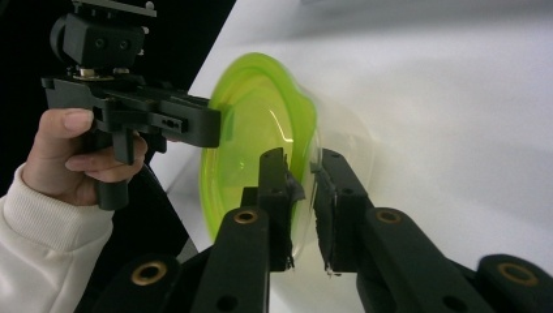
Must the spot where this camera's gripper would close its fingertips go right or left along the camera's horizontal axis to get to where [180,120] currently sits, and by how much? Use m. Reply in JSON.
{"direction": "left", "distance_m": 0.070}

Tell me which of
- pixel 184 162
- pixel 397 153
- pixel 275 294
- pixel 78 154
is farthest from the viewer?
pixel 184 162

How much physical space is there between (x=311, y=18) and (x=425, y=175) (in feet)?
0.624

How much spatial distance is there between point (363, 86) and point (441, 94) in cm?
5.2

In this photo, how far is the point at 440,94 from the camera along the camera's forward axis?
14.6 cm

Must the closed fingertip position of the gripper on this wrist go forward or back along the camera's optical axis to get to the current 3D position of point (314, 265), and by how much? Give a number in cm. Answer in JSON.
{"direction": "forward", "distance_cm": 5.2}

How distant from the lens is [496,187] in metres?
0.115

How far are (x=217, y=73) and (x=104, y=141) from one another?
0.649ft

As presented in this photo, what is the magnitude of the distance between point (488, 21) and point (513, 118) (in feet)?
0.185

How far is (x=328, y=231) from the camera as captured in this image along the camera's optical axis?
78 millimetres

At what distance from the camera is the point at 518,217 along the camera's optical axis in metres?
0.107

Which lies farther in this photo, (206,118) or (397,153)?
(206,118)

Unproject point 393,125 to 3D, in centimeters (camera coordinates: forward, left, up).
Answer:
(16.0, -6.6, 1.7)

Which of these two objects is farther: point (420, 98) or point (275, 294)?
point (275, 294)

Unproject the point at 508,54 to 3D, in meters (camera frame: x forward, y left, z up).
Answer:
(0.129, -0.107, 0.047)

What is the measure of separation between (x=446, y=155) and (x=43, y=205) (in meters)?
0.289

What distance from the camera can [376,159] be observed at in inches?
6.31

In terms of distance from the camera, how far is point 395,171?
0.490 feet

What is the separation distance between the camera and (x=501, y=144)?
0.119 metres

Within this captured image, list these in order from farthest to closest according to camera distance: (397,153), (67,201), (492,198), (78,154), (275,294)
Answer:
(67,201) > (78,154) > (275,294) > (397,153) > (492,198)

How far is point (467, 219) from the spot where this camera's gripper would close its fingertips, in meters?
0.075

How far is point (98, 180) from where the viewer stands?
0.776 ft

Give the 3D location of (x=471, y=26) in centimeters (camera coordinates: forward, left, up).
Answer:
(14.7, -10.2, 6.8)

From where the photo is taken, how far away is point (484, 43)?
0.139 m

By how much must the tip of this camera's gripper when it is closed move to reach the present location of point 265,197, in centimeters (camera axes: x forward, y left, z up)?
(-3.6, 1.2, -0.5)

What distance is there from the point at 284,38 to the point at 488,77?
0.195m

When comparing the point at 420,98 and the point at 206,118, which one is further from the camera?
the point at 206,118
